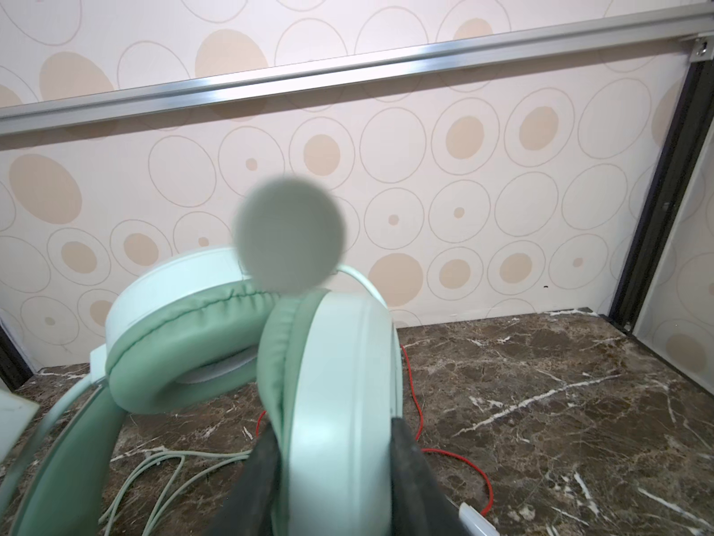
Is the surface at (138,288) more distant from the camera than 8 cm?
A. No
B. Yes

B

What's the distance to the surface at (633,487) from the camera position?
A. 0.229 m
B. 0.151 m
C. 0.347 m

C

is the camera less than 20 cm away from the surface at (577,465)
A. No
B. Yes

A

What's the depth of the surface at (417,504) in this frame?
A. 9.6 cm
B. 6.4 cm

B

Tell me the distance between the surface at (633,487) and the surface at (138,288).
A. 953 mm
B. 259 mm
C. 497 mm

C

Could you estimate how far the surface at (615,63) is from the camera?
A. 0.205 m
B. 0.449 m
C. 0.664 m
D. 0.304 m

B

